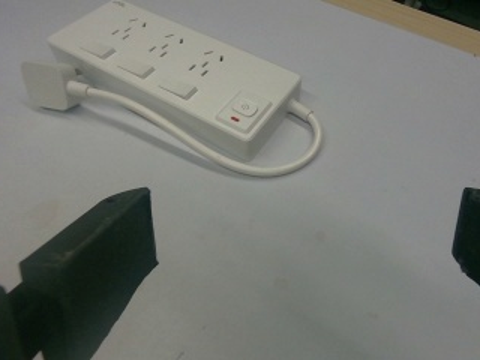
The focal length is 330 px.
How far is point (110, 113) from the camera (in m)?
0.274
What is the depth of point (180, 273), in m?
0.204
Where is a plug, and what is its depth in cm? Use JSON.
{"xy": [48, 77], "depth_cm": 25.2}
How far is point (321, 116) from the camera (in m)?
0.284
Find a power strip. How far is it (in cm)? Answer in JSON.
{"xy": [221, 92], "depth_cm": 25.8}
